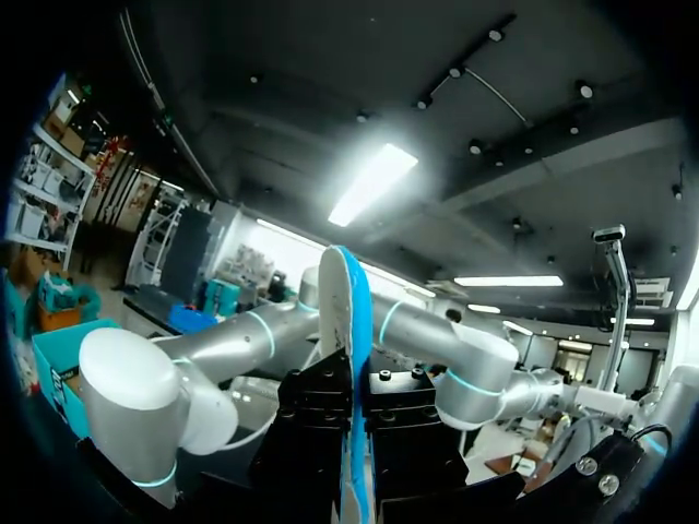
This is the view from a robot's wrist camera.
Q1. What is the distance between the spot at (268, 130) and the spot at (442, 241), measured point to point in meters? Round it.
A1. 3.4

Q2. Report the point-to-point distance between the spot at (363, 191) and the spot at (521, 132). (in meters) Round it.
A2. 1.9

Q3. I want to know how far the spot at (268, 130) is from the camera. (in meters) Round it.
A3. 2.7

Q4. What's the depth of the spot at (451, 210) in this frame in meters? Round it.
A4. 2.7

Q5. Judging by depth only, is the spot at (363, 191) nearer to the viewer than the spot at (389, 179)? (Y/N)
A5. N.

